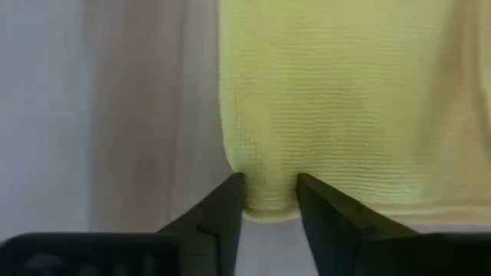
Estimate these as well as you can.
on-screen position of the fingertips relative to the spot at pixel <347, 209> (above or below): Above.
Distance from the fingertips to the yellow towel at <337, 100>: 4.6cm.
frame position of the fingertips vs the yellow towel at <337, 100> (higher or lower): Lower.
